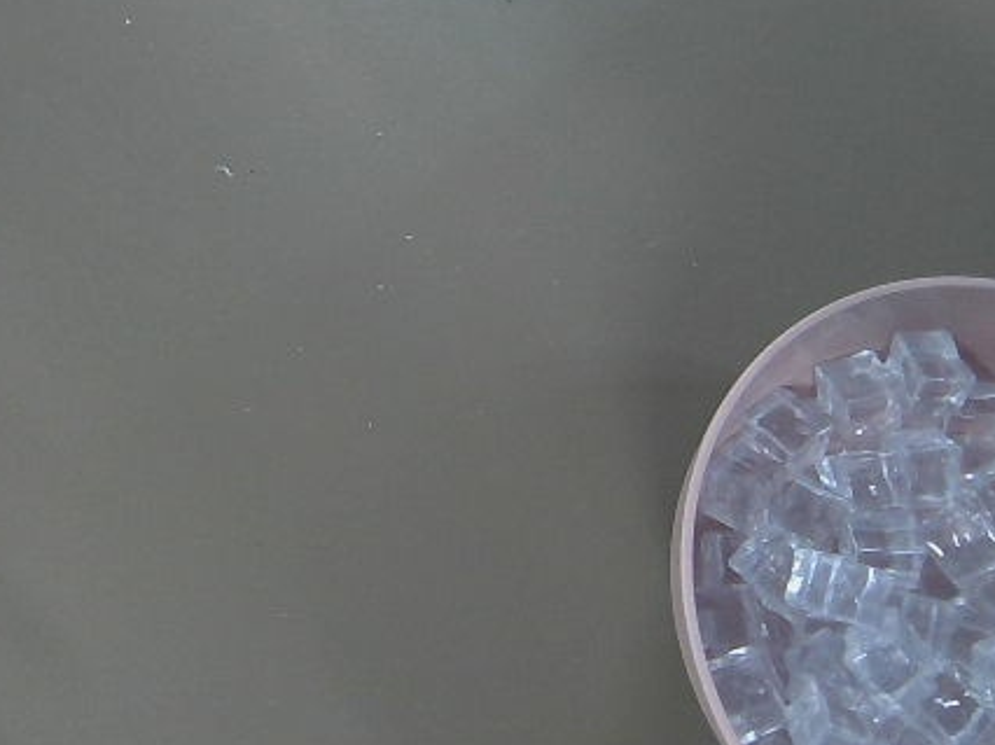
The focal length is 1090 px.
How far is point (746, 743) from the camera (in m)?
0.33
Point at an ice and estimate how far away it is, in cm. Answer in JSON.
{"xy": [860, 388], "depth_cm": 38.7}
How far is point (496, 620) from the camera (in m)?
0.41
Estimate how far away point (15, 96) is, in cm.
47.9
